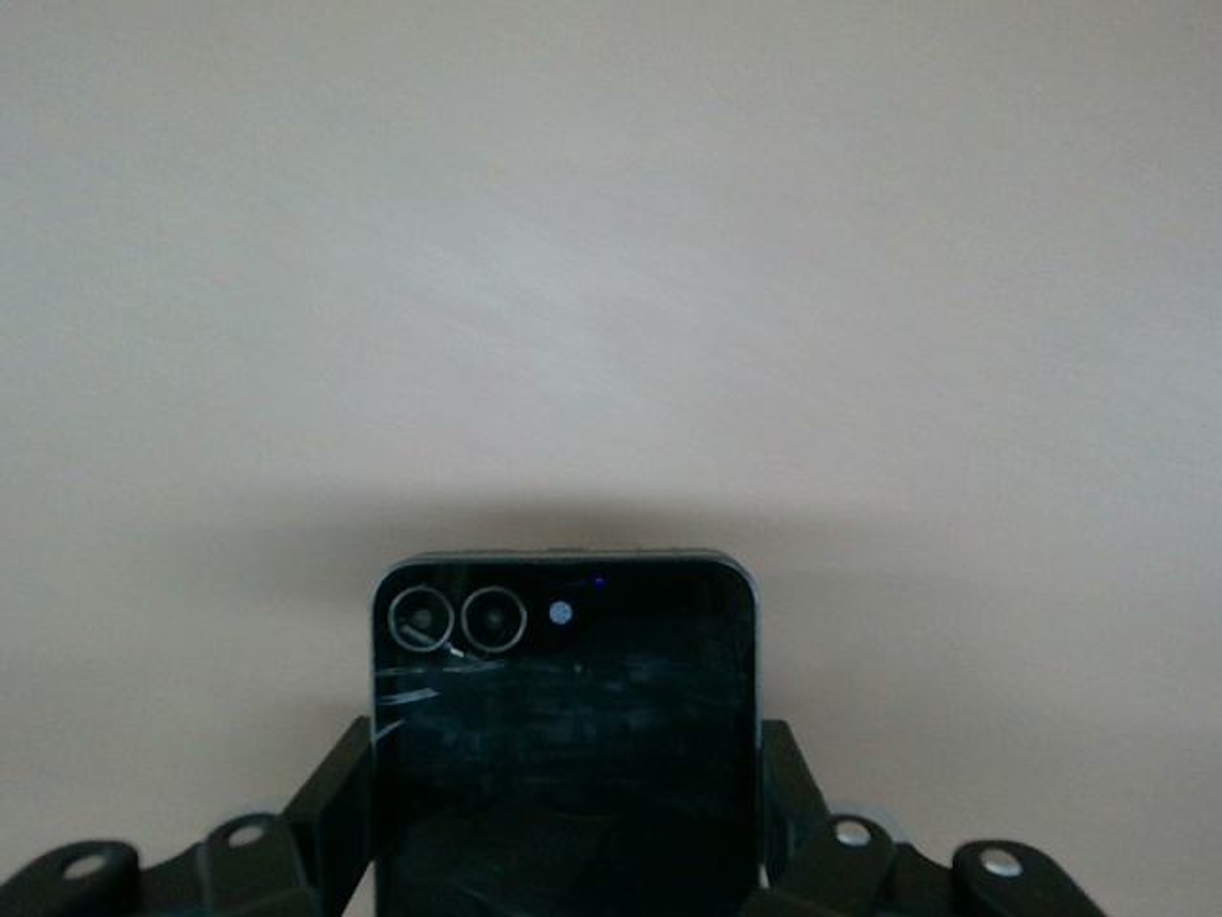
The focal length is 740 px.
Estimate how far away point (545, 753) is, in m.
0.139
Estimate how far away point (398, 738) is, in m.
0.139
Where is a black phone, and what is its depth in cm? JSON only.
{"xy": [566, 696], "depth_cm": 13.9}
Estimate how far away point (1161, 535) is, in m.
0.218
